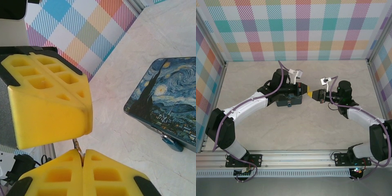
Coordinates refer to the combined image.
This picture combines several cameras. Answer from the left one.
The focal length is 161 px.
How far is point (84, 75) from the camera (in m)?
0.104
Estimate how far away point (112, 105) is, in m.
0.494
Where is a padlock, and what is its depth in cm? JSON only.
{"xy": [172, 143], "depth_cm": 25.7}
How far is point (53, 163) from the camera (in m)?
0.075
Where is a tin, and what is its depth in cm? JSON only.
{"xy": [179, 98], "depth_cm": 23.3}
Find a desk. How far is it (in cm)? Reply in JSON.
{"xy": [122, 122], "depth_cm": 41.4}
